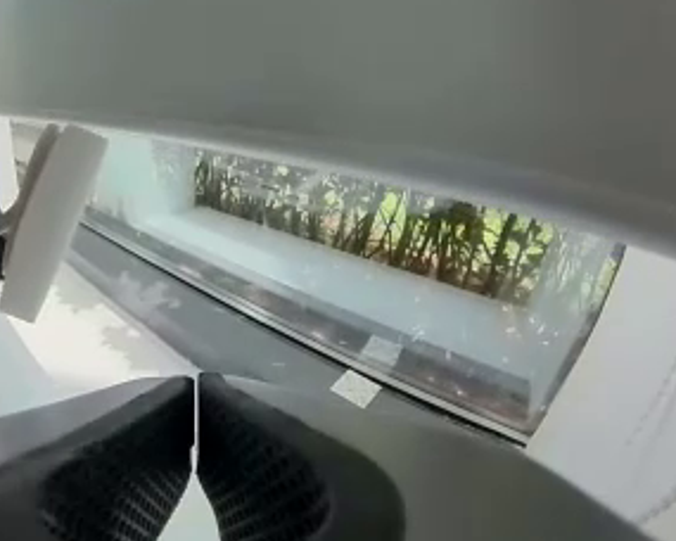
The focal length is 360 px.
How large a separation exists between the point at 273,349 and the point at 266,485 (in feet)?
1.17

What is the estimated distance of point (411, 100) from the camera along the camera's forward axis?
0.15 meters

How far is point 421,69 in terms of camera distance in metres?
0.14

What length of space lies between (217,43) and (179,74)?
0.04 metres

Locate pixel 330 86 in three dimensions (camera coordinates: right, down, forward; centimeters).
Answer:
(0.1, -8.4, 15.7)

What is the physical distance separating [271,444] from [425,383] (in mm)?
374

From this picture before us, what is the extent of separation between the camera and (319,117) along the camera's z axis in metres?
0.17

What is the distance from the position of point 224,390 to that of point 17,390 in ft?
1.34

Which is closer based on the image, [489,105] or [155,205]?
[489,105]

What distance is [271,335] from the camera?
17.75 inches

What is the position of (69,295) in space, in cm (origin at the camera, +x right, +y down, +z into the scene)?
(-42.8, 6.1, 48.4)

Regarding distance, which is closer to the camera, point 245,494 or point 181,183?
point 245,494

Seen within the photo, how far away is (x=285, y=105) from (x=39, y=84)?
0.35 m

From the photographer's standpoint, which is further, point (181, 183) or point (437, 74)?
point (181, 183)

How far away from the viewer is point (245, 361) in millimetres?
405

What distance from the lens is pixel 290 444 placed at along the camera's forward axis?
78mm

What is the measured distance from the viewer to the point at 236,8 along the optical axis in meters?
0.16

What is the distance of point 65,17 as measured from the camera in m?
0.21

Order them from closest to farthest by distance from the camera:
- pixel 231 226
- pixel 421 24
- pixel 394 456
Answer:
pixel 394 456 < pixel 421 24 < pixel 231 226

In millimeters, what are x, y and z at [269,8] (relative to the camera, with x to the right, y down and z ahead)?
(-25, -130, 150)

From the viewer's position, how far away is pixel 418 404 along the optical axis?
402 millimetres

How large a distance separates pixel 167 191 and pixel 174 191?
0.02 meters

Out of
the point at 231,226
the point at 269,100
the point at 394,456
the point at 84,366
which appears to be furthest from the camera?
the point at 231,226
